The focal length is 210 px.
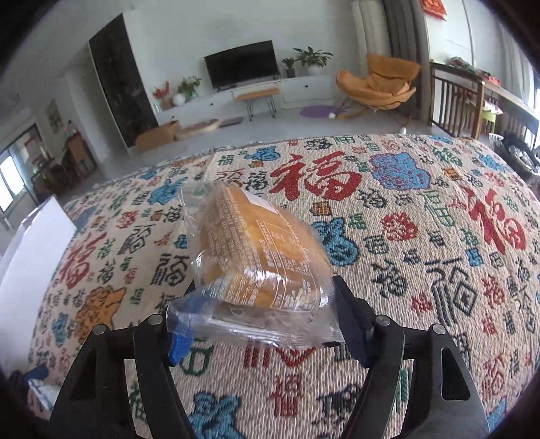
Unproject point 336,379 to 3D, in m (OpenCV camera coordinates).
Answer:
(0.047, 0.105, 0.108)

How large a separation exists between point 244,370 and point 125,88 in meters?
3.555

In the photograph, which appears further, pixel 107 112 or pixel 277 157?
pixel 107 112

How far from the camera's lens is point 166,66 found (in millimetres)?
2020

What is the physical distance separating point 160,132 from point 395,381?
2.984m

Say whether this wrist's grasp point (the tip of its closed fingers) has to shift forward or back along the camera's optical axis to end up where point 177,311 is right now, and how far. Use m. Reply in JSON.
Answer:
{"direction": "back", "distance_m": 0.053}

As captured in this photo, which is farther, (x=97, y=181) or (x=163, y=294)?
(x=97, y=181)

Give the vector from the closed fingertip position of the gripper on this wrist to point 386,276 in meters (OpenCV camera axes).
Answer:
(0.100, 0.007, 0.025)

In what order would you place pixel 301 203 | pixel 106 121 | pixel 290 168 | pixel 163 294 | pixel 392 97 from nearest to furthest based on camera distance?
pixel 163 294
pixel 301 203
pixel 290 168
pixel 392 97
pixel 106 121

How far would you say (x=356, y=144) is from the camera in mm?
324

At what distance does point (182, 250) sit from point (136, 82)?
10.689 ft

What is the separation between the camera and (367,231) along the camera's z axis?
0.628ft

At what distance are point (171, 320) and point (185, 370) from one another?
3.87 inches

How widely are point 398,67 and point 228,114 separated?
209.2 cm

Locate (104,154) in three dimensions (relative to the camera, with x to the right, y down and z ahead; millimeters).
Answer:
(-3212, -1384, 3049)

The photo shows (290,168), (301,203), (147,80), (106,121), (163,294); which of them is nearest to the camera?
(163,294)

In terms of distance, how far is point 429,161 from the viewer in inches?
10.07

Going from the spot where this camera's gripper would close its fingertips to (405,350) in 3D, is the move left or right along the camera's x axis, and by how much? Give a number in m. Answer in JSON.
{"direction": "right", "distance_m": 0.052}

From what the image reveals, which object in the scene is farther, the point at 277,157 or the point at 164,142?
the point at 164,142

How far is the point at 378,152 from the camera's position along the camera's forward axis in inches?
11.68

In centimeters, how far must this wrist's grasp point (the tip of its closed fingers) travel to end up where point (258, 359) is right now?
6.2

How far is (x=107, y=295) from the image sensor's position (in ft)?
0.635

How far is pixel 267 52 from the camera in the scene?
1932 millimetres

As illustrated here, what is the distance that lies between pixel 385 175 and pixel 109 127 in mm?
4200

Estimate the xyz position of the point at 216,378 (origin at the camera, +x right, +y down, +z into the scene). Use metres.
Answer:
(-0.038, 0.115, 0.123)

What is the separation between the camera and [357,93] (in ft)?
4.210

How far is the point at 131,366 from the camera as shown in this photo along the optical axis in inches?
5.09
